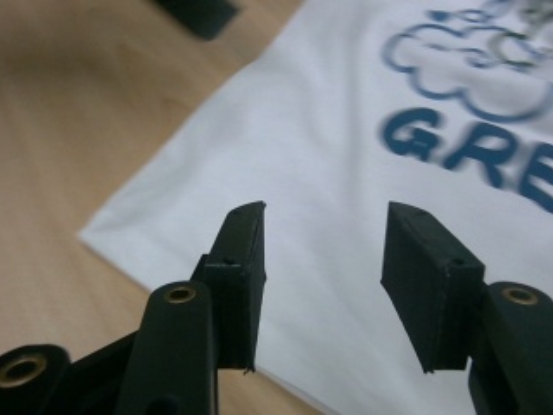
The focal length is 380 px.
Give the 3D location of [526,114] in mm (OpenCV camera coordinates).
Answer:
(138, -51, 199)

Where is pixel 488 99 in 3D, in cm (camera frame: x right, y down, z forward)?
(11.9, -6.1, 20.5)

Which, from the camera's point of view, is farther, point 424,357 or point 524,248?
point 524,248

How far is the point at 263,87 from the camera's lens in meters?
0.21

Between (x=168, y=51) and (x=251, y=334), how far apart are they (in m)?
0.20

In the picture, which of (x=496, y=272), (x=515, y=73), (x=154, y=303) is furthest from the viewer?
(x=515, y=73)

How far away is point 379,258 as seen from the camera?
0.553ft

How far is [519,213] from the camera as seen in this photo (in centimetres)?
17.5

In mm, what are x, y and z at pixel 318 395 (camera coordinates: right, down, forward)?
(17, 73, 146)

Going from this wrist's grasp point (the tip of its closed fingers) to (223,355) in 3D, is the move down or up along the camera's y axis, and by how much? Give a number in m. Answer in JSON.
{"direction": "down", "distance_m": 0.023}

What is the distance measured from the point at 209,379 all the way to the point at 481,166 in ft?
0.60

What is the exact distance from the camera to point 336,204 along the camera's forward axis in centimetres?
18.1

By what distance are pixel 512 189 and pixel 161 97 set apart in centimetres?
19.2

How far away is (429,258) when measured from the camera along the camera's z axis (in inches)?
2.88

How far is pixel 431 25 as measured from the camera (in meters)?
0.23

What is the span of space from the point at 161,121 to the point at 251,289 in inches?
6.15

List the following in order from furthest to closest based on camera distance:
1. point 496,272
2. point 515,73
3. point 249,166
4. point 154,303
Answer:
point 515,73 > point 249,166 > point 496,272 > point 154,303

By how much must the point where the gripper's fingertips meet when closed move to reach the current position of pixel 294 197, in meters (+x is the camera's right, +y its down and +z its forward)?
(-0.005, -0.011, 0.071)

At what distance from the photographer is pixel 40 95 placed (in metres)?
0.22

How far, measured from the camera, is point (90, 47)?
9.20 inches

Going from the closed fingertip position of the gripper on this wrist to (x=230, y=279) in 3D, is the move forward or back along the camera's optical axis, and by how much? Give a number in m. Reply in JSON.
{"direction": "back", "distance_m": 0.039}

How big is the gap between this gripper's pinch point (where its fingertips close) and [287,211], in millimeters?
69

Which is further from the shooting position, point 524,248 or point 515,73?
point 515,73

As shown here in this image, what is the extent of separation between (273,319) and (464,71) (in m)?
0.18

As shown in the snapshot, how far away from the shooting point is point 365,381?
0.15 m

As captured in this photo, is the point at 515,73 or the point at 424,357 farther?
the point at 515,73
